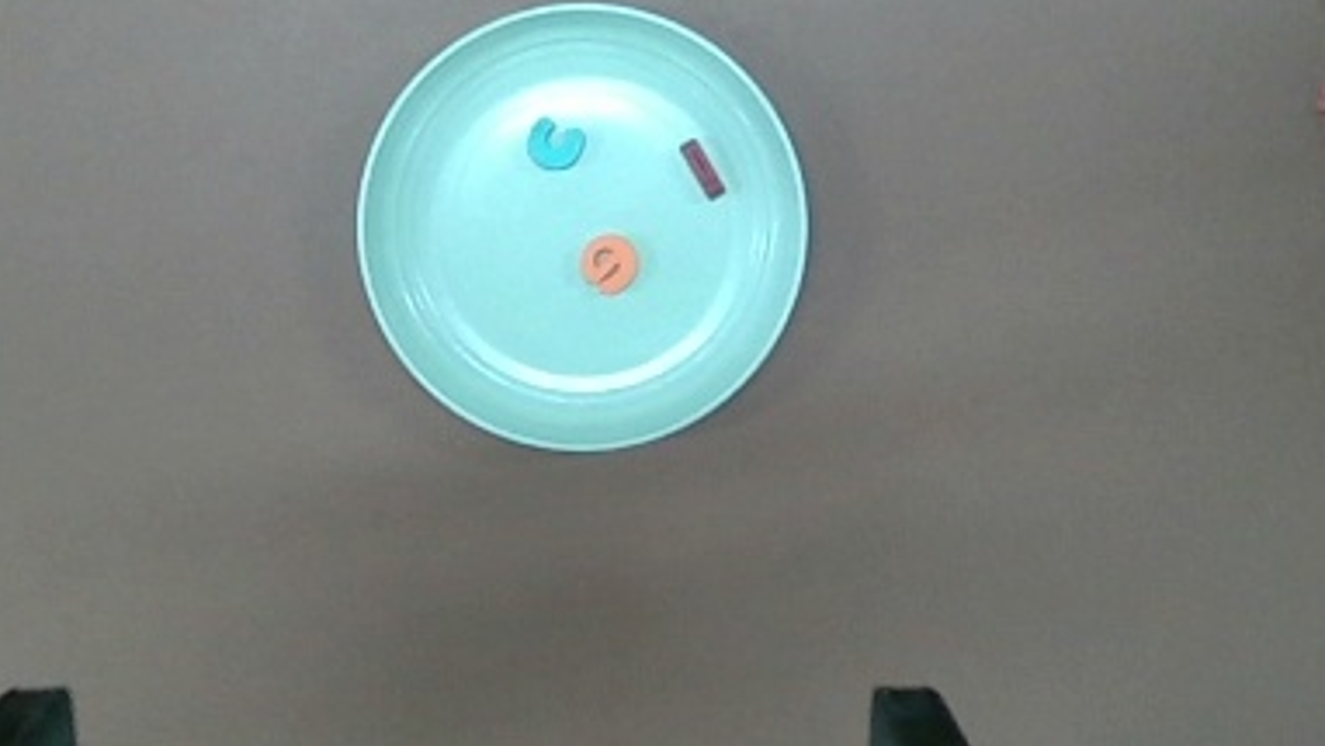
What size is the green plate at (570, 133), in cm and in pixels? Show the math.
True span ≈ 19.8 cm
Edge pixels: (358, 227), (806, 227)
Span in the image = 806 − 358 = 448 px
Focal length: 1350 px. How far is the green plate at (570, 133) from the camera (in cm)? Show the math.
Depth = focal length × true span / span in the image = 1350 × 19.8 / 448 = 59.7 cm
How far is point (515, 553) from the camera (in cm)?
62.4
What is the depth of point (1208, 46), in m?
0.608
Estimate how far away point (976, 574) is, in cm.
62.1
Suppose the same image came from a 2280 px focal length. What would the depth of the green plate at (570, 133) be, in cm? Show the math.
Depth = focal length × true span / span in the image = 2280 × 19.8 / 448 = 100.8 cm
